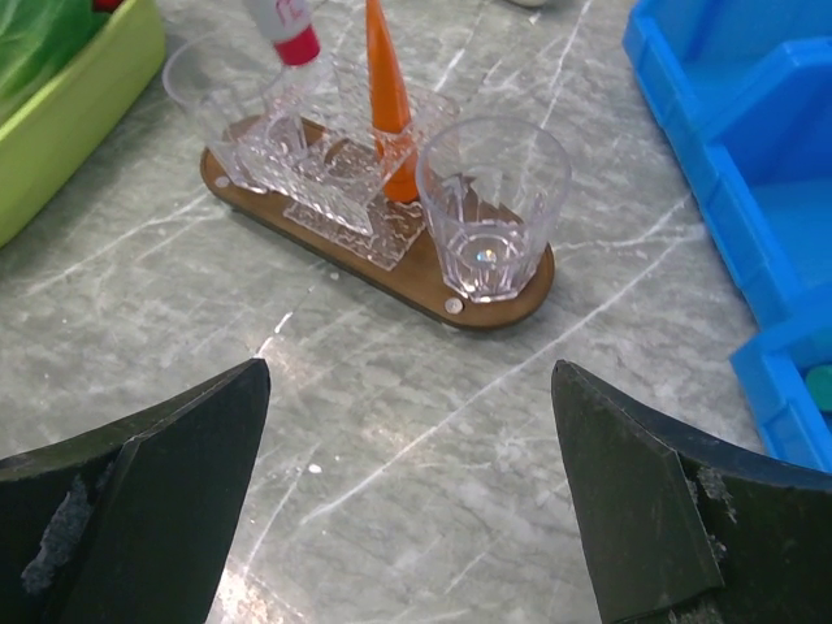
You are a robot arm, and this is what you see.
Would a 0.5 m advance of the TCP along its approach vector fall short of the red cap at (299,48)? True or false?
false

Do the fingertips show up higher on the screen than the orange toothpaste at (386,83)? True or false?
false

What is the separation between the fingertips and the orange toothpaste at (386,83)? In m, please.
0.199 m

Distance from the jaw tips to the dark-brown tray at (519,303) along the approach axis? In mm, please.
138 mm

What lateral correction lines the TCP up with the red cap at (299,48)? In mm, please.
left by 71 mm

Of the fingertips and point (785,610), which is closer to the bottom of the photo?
point (785,610)

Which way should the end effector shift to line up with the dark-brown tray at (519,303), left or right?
right

